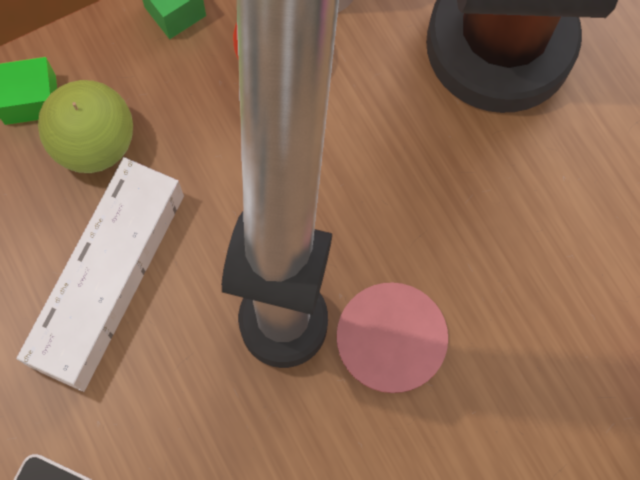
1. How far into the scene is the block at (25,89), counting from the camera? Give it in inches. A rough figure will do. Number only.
33
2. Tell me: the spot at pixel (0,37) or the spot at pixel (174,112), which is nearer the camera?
spot at pixel (174,112)
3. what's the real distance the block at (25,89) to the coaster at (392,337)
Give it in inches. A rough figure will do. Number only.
14
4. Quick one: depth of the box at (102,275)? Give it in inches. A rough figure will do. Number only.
31
